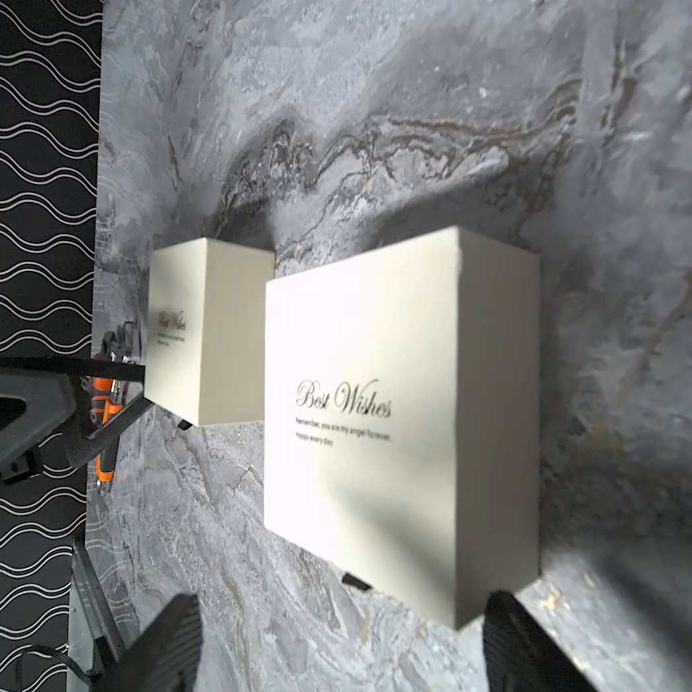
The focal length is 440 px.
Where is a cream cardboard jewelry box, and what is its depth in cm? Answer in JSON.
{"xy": [401, 364], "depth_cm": 10.3}
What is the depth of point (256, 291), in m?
0.21
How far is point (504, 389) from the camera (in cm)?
10.3
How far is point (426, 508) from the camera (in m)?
0.10
